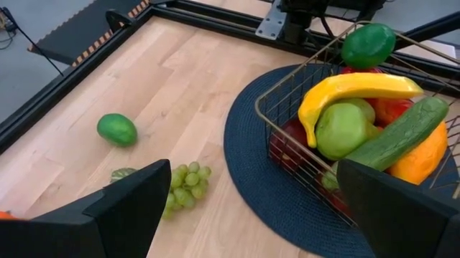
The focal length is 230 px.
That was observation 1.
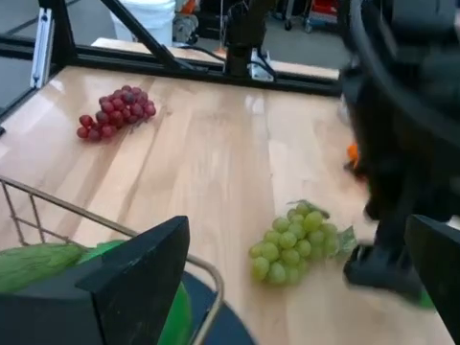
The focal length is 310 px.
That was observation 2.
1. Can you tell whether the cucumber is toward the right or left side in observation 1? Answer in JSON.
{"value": "right"}
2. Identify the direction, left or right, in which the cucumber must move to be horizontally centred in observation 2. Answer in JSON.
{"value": "right"}
